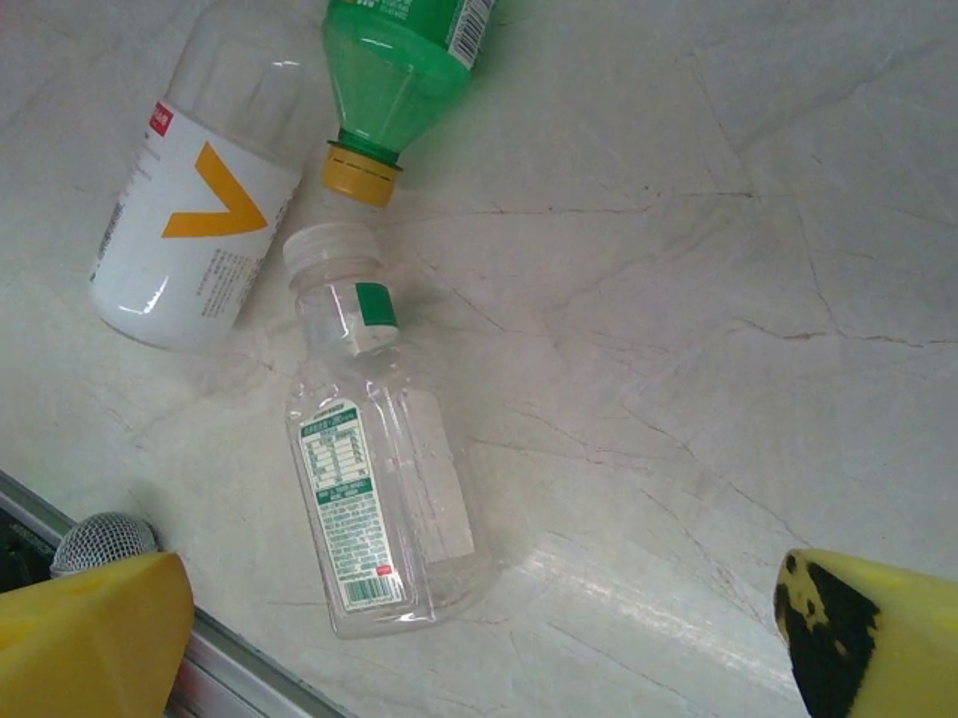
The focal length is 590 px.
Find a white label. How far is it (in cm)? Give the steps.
Location: (331, 440)
Endpoints: (325, 411), (373, 607)
Apparent span = sqrt((373 - 325)^2 + (607 - 411)^2) = 202 px
Real span ≈ 7.3 cm
Depth = focal length * real span / apparent span = 590 * 7.3 / 202 = 21.3 cm
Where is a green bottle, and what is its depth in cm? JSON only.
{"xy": [400, 56], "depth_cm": 21.3}
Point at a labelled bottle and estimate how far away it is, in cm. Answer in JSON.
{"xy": [237, 123], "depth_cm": 24.4}
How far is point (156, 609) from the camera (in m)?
0.085
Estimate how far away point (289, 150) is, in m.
0.267
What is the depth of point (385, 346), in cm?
23.4
